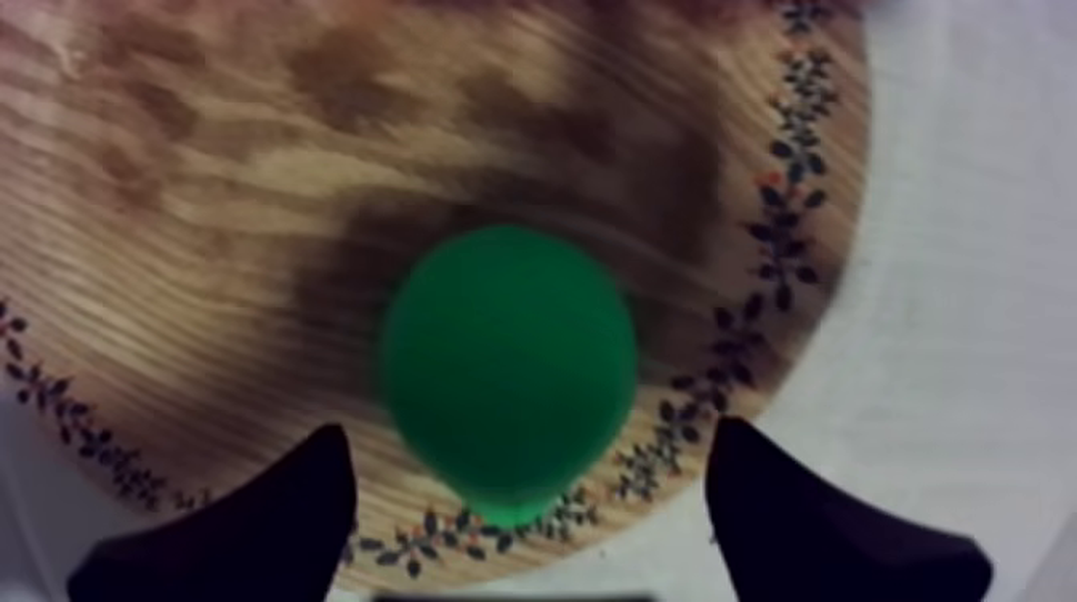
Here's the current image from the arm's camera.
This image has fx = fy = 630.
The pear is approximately 58 mm in width.
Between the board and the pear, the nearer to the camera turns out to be the pear.
